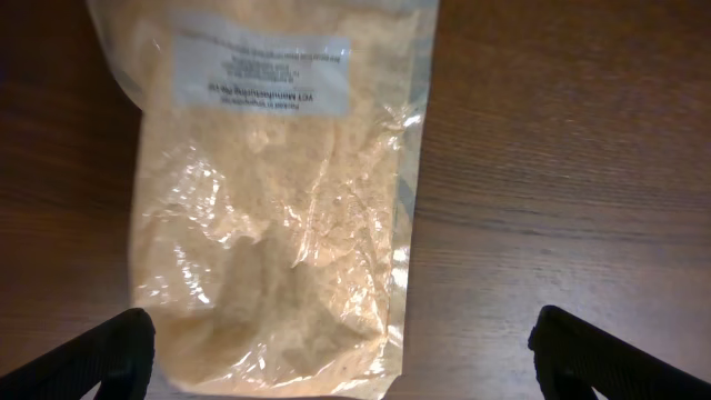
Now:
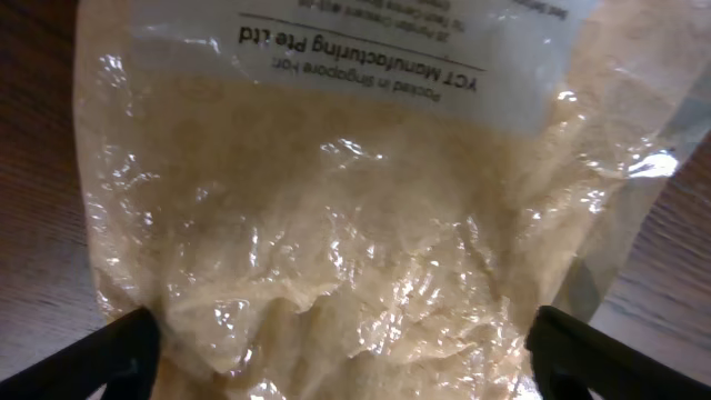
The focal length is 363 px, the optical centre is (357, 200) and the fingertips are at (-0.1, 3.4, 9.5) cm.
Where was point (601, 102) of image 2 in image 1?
[374, 94]
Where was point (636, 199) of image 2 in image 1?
[412, 138]
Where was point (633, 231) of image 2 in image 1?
[417, 154]
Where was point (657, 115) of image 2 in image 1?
[401, 95]
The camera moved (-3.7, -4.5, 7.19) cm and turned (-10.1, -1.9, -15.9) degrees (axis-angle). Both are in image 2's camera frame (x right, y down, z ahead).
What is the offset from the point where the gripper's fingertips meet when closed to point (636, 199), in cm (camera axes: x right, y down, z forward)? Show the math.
Same point in image 1: (412, 138)
Lens distortion: small
Without the rotation = (412, 138) rotated by (10.1, 1.9, 15.9) degrees = (452, 90)
Shift in x = 452 - 636 = -184 px
Pixels from centre = 452 - 357 = 95 px
Depth = (focal length * move right - pixels from centre * move ahead) / shift = (363 * (-3.7) - 95 * 7.19) / (-184) = (-1343.1 - 683.05) / (-184) = -2026.15 / (-184) = 11.0 cm
Right of the camera = (x - centre x) * depth / focal length = (636 - 357) * 11.0 / 363 = 8.5 cm
Down from the camera = (y - centre y) * depth / focal length = (199 - 200) * 11.0 / 363 = 0.0 cm
From the fingertips = (right, down, depth) - fingertips = (8.5, 0.0, 11.0) - (-0.1, 3.4, 9.5) = (8.6, -3.4, 1.5) cm
Would closing now pinch that exact spot? no
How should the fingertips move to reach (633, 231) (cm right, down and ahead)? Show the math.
Same point in image 1: (417, 154)
Lens distortion: small
Without the rotation = (417, 154) rotated by (10.1, 1.9, 15.9) degrees = (451, 108)
Shift in x = 451 - 633 = -182 px
Pixels from centre = 451 - 357 = 94 px
Depth = (focal length * move right - pixels from centre * move ahead) / shift = (363 * (-3.7) - 94 * 7.19) / (-182) = (-1343.1 - 675.86) / (-182) = -2018.96 / (-182) = 11.1 cm
Right of the camera: about 8.6 cm
Down from the camera: about 1.0 cm
From the fingertips = (right, down, depth) - fingertips = (8.6, 1.0, 11.1) - (-0.1, 3.4, 9.5) = (8.7, -2.4, 1.6) cm
Would closing now pinch that exact spot? no
